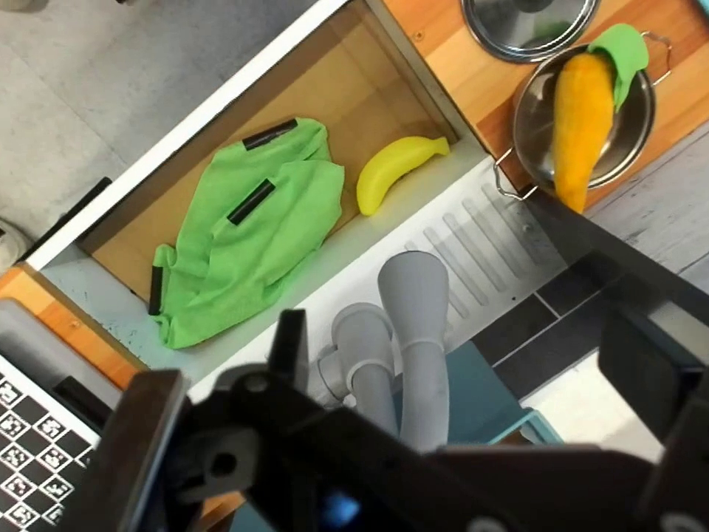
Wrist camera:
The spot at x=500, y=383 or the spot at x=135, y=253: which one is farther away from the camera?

the spot at x=135, y=253

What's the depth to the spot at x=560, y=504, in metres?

0.082 metres

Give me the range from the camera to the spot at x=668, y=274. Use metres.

0.262 metres

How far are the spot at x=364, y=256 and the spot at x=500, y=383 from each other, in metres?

0.153 metres

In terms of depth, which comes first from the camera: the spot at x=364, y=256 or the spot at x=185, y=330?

the spot at x=364, y=256

